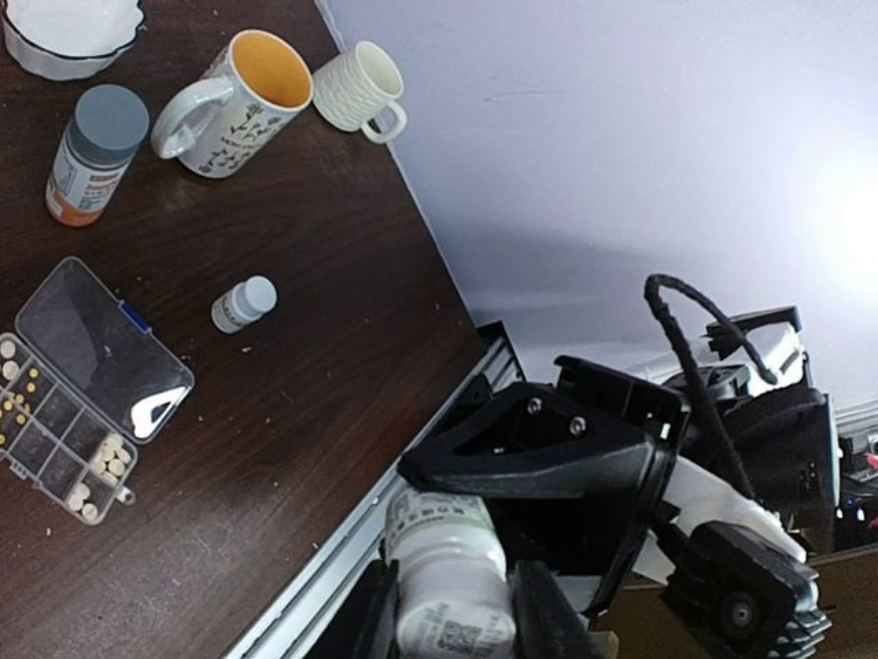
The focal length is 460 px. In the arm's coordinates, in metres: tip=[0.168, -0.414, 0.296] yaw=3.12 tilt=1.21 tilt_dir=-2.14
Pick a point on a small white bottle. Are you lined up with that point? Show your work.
Small white bottle: pixel (456, 597)
Going straight down, the gripper lands at: (456, 582)
Gap right in the image ≈ -0.011 m
Gap up in the image ≈ -0.002 m
Image right, in the arm's axes = (cos(yaw), sin(yaw)) = (cos(3.12), sin(3.12)) = (-1.000, 0.022)
Image up, in the arm's axes = (-sin(yaw), cos(yaw)) = (-0.022, -1.000)
Move = gap right × image right + gap up × image up = -0.011 × (-1.000, 0.022) + (-0.002) × (-0.022, -1.000) = (0.011, 0.002) m
Goal = tip + move = (0.168, -0.414) + (0.011, 0.002) = (0.179, -0.412) m
Distance to move = √(0.011² + 0.002²) = 0.011 m
Lined up (within 0.02 m)? 0.011 < 0.02, so yes
